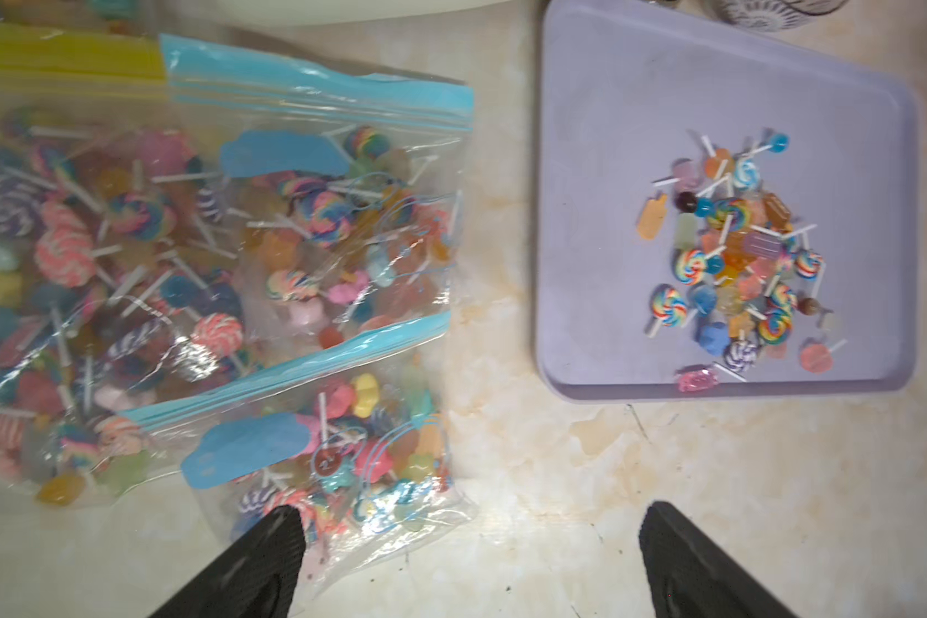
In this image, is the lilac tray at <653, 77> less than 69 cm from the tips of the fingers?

yes

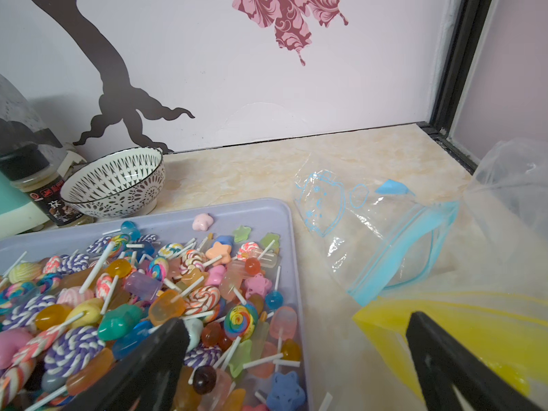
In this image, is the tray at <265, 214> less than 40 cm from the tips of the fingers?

yes

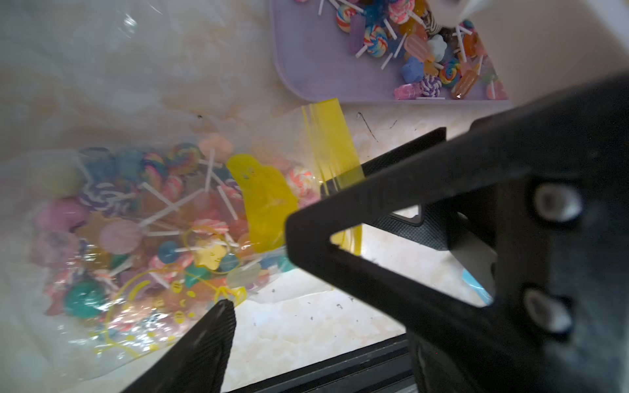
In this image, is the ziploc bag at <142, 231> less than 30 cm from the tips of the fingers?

yes

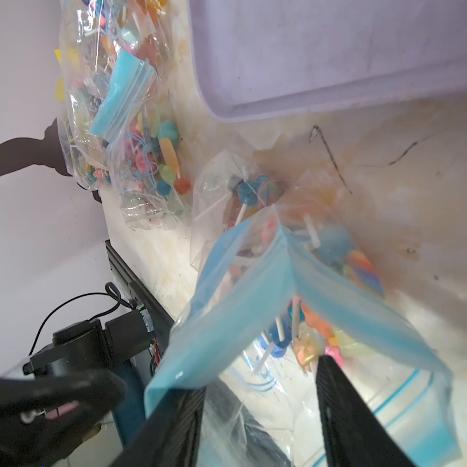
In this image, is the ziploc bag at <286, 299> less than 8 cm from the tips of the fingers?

yes

